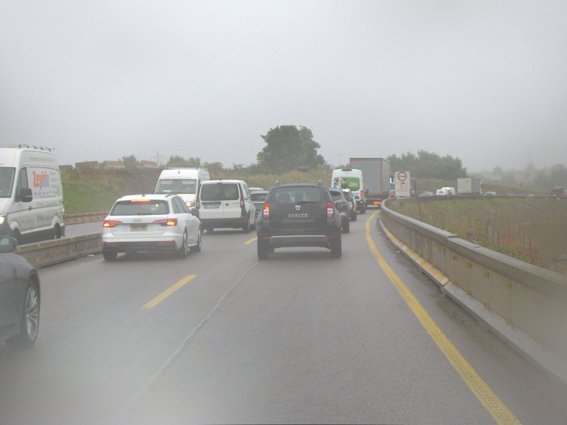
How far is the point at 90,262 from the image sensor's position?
25.2 meters

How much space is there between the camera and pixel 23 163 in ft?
88.4

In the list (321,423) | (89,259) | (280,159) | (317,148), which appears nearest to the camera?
(321,423)

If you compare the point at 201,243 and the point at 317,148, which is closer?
the point at 201,243

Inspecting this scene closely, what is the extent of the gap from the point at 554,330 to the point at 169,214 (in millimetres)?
16432

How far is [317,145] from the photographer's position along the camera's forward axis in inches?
1222

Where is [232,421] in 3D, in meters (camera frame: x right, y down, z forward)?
(-0.34, 1.37, 8.02)

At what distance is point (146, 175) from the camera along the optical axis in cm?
2522

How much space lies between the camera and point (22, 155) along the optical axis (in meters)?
27.3

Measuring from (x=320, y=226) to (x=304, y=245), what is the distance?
954 mm

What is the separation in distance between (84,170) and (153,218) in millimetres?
1728

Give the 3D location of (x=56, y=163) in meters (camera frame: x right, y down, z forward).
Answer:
(-5.28, -1.13, 28.26)

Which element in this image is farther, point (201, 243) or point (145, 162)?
point (201, 243)

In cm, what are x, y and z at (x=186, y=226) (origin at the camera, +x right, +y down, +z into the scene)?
(-202, 30, 2542)

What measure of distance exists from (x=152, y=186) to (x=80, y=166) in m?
1.55

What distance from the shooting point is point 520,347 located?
1004 centimetres

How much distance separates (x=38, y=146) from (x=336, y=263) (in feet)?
25.6

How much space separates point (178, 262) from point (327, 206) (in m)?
3.32

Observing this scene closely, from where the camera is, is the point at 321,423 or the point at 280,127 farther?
the point at 280,127

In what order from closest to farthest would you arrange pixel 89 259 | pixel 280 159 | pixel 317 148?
pixel 280 159 < pixel 89 259 < pixel 317 148

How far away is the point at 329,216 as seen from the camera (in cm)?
2498

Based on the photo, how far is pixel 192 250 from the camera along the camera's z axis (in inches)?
1019

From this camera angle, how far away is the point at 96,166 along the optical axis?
992 inches
